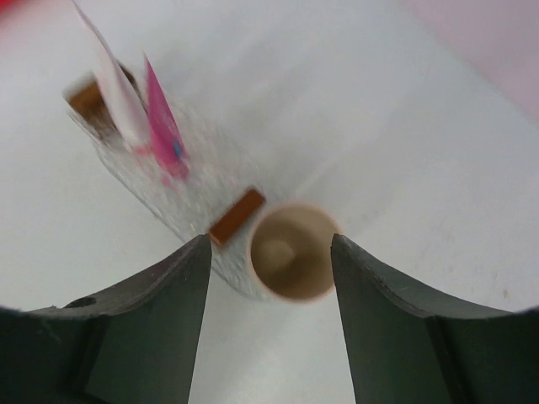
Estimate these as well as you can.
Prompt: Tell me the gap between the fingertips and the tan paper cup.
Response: around 0.204 m

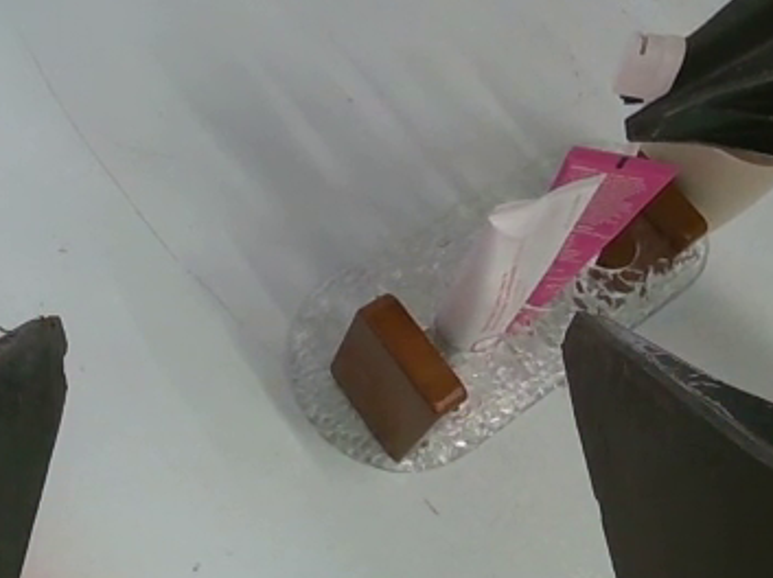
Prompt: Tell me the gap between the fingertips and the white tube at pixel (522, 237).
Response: around 0.193 m

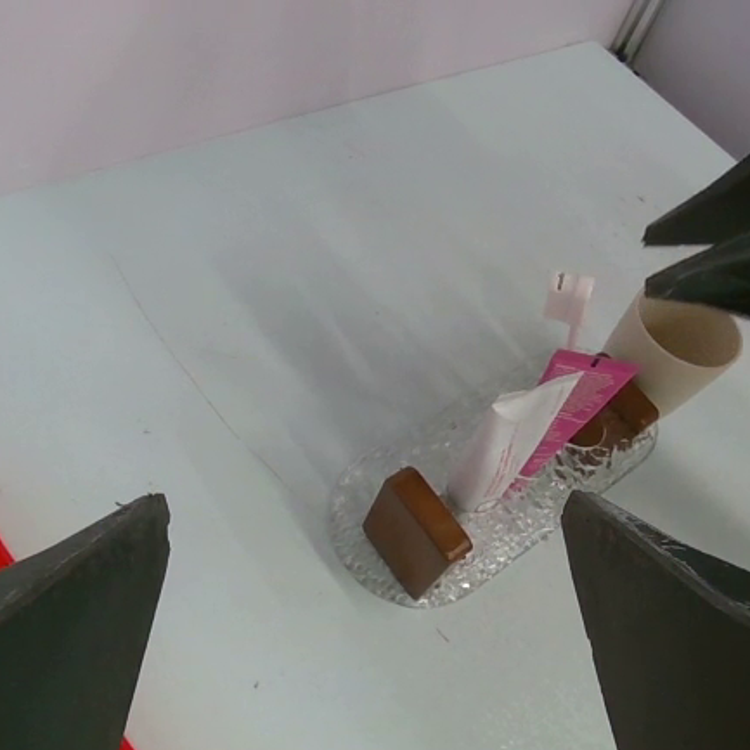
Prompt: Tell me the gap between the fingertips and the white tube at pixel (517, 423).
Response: around 0.194 m

